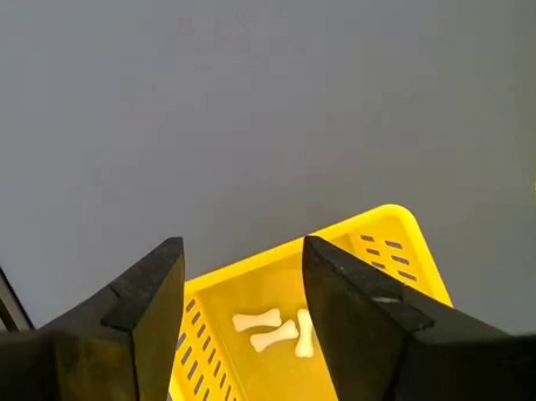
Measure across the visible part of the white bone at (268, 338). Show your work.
Actual size ≈ 2.4 cm
Opposite edges: (253, 345), (295, 327)
Apparent size = √((295 - 253)² + (345 - 327)²) = 46 px
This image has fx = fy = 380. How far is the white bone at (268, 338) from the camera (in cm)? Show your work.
Distance from the camera = focal length · actual size / apparent size = 380 · 2.4 / 46 = 19.8 cm
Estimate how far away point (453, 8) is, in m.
0.185
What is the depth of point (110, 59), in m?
0.205
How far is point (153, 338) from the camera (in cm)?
6.8
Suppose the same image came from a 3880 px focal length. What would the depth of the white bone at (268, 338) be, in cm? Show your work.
Distance from the camera = focal length · actual size / apparent size = 3880 · 2.4 / 46 = 202.4 cm
